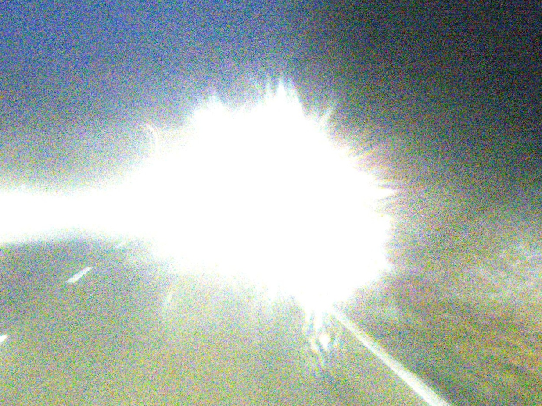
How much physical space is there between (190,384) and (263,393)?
0.71 meters

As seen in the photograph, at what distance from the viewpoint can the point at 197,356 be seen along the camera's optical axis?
1318 cm

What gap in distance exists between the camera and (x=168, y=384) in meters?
11.4

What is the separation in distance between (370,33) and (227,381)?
118ft

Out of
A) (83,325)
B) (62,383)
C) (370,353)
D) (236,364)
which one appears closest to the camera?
(62,383)

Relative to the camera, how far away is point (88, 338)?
14763 millimetres

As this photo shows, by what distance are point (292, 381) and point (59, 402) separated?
79.7 inches

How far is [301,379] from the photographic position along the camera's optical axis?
471 inches

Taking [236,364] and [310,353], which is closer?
[236,364]

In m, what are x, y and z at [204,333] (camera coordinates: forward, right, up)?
(14.97, -0.66, -1.30)

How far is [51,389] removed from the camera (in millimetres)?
11152

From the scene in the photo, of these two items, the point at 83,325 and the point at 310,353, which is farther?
the point at 83,325

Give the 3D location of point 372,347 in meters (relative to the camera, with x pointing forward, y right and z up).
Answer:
(14.03, 0.94, -1.34)

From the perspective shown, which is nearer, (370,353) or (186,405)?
(186,405)

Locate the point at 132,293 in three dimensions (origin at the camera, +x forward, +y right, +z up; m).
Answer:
(20.63, -1.91, -1.24)

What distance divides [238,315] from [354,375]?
5.56 meters

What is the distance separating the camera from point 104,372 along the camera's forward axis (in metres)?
12.0

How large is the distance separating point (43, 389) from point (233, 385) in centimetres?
141

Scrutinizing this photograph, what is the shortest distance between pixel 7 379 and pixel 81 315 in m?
5.69

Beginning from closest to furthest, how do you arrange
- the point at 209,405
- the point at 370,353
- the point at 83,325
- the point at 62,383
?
1. the point at 209,405
2. the point at 62,383
3. the point at 370,353
4. the point at 83,325

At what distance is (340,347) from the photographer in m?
14.0

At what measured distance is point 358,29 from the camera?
52050 mm

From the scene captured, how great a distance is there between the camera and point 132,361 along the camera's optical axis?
1290 cm
